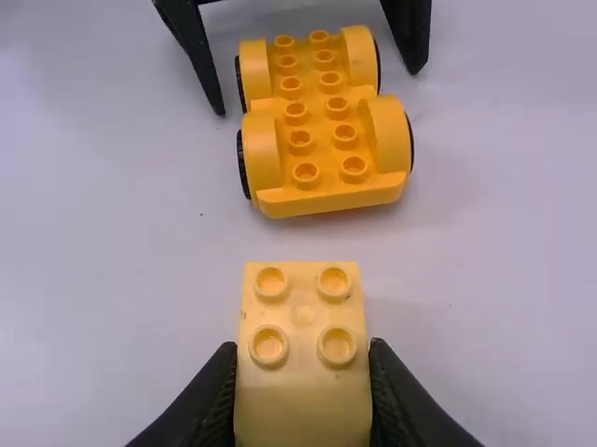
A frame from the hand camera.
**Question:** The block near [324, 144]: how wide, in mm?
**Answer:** 56 mm.

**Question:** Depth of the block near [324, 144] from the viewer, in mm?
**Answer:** 132 mm.

